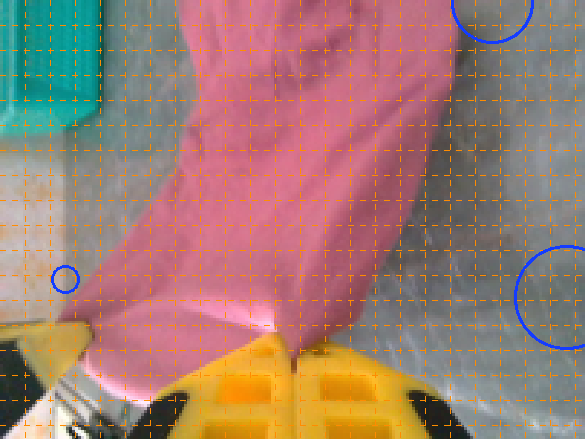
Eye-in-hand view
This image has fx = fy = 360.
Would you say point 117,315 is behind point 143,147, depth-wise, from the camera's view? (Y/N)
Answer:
N
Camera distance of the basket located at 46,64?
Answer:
roughly 43.5 centimeters
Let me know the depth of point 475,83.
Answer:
roughly 16.9 centimeters
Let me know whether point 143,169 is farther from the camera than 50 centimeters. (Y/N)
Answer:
N
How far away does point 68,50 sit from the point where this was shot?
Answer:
roughly 45.8 centimeters
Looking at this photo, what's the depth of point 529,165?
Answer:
roughly 15.4 centimeters
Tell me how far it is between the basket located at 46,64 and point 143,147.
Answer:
roughly 17.1 centimeters
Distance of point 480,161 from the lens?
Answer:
roughly 16.7 centimeters
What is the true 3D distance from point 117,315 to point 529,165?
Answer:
roughly 25.3 centimeters
